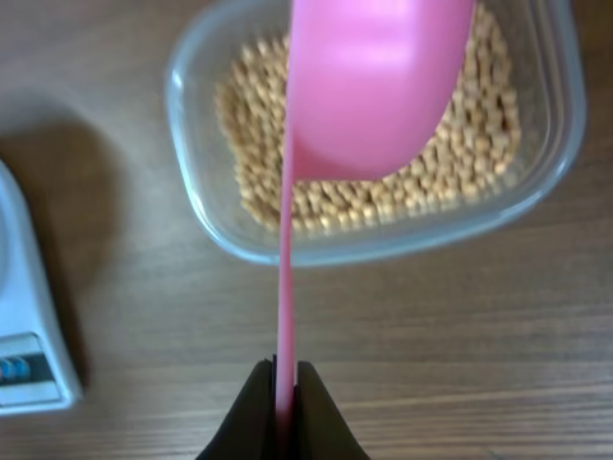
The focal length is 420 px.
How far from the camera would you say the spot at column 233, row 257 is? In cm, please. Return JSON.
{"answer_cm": 26.3}
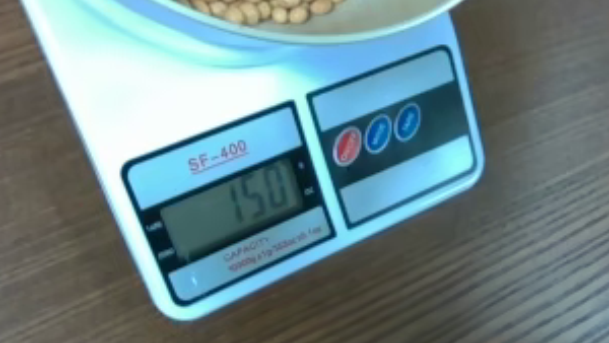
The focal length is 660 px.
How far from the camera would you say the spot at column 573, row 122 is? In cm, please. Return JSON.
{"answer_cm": 32.5}
